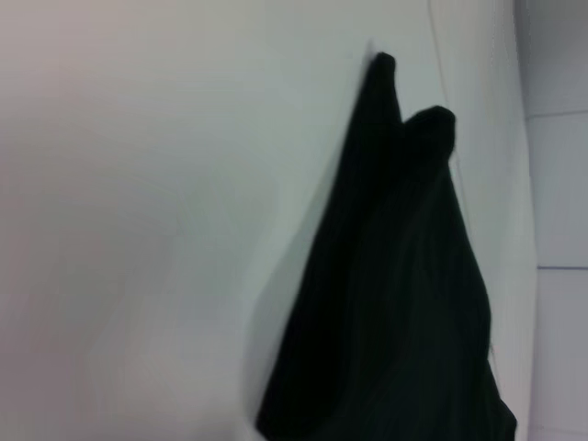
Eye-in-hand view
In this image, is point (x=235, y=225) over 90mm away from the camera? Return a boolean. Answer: true
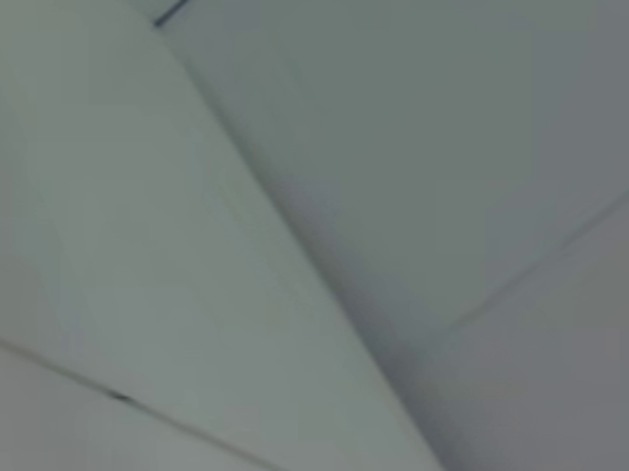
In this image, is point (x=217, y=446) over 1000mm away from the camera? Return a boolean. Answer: false
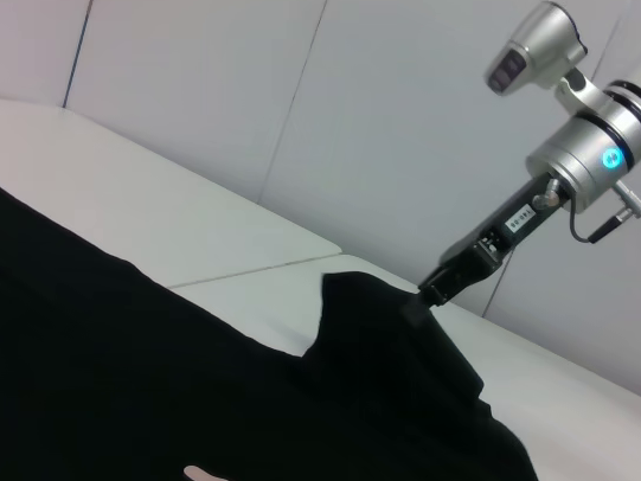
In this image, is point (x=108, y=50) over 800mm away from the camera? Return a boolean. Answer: true
